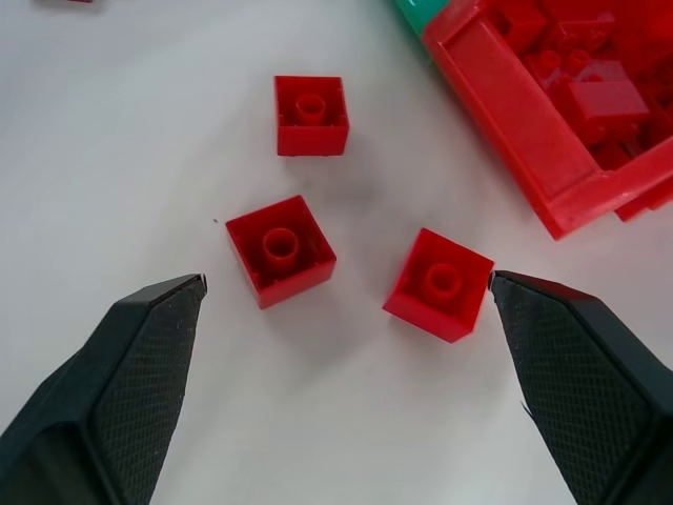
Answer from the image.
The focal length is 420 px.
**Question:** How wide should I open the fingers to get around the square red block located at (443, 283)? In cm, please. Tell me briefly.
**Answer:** In reality, the square red block located at (443, 283) is 3.0 centimetres wide.

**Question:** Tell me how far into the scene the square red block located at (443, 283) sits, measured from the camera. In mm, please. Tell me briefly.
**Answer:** The square red block located at (443, 283) sits 153 millimetres from the camera.

